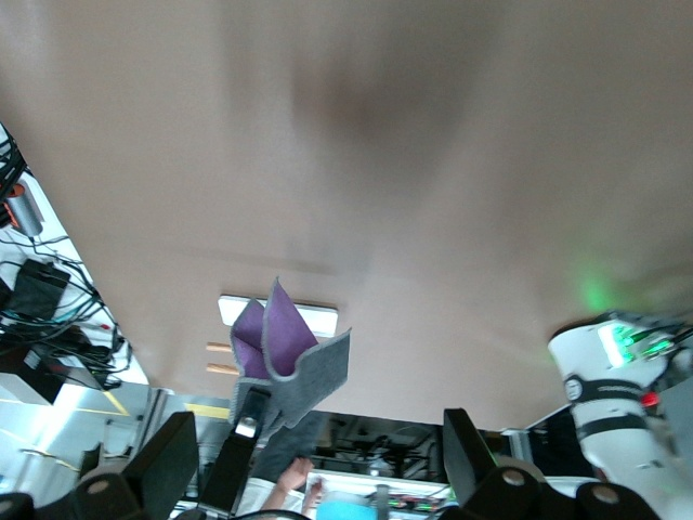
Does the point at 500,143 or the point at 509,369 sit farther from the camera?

the point at 509,369

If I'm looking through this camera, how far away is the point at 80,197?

about 25.4 in

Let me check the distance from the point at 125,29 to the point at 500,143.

about 17.5 in

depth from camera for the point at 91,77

about 19.1 in

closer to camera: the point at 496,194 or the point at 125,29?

the point at 125,29

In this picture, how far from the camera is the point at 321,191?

about 23.8 in

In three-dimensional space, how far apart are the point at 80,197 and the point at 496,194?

about 24.7 in

